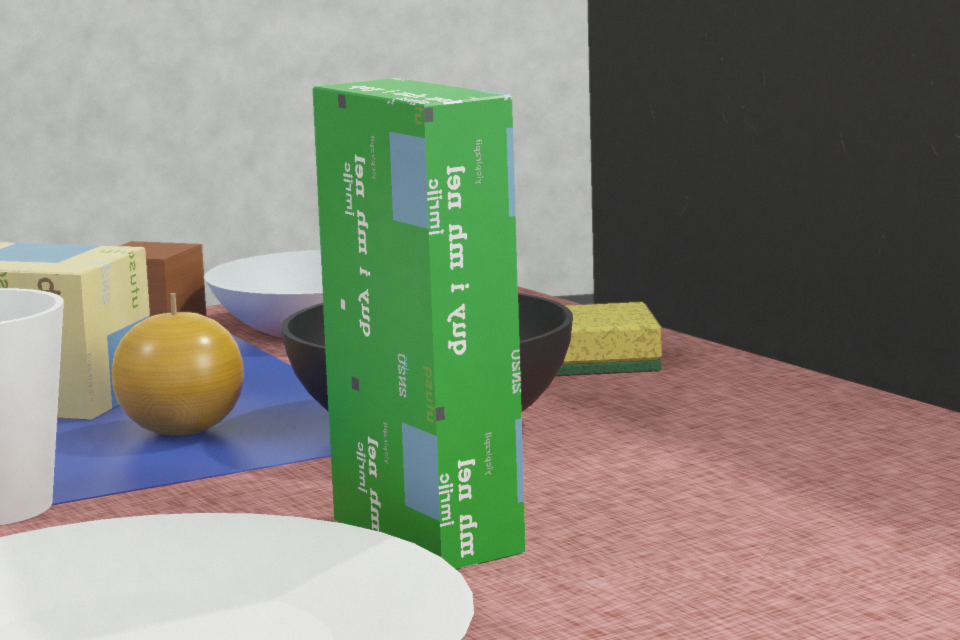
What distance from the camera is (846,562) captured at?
817 millimetres

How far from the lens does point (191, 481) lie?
949mm

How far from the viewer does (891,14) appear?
1186 mm

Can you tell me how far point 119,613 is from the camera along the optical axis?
77.8cm

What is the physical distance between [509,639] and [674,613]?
0.063m

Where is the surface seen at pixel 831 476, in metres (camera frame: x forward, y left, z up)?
(0.925, -0.151, -0.067)

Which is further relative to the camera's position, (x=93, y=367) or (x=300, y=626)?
(x=93, y=367)

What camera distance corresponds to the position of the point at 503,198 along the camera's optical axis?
805 millimetres

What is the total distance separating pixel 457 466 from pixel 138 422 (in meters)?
0.245

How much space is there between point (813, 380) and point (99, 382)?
14.04 inches

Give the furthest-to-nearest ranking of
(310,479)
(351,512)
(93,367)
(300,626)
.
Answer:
(93,367) > (310,479) > (351,512) > (300,626)

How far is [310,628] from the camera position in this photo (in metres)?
0.757

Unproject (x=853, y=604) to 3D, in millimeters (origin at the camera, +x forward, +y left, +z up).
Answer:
(774, -135, -103)

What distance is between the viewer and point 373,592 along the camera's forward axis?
77.0cm

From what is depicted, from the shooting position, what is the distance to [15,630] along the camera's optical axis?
764mm

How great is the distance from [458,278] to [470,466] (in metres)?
0.074

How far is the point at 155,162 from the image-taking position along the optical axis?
435.2 cm

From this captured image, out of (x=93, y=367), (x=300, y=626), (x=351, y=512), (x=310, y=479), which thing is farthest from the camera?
(x=93, y=367)

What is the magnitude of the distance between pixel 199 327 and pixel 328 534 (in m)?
0.214

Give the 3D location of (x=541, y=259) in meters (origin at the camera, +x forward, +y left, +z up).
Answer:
(4.517, -0.129, 0.127)

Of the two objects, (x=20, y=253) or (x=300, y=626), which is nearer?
(x=300, y=626)

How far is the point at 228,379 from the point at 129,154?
3409 mm
